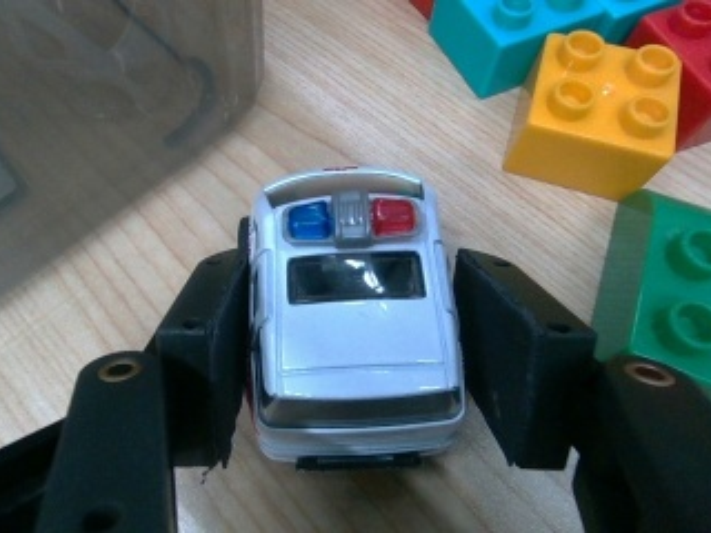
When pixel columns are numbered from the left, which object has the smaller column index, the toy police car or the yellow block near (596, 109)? the toy police car
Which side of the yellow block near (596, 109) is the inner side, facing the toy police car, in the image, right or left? left
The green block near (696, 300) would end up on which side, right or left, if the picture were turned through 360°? right
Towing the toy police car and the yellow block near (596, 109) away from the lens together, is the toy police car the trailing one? yes
